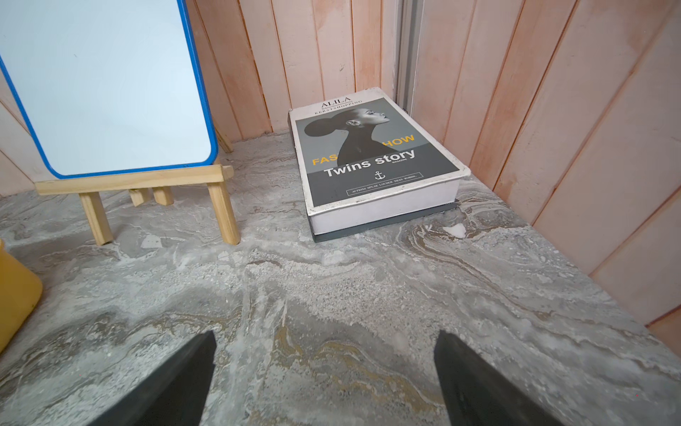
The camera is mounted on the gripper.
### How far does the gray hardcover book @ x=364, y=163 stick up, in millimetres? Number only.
45

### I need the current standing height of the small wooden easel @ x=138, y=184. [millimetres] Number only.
87

